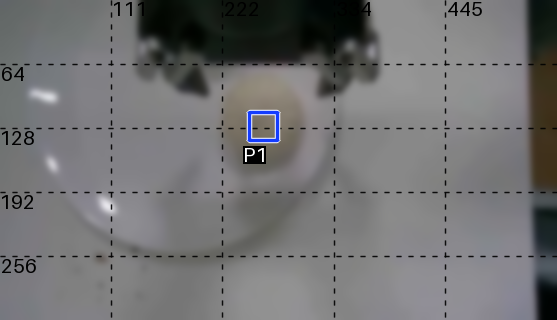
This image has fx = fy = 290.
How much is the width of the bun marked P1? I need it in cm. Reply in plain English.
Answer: Close to 8.5 cm.
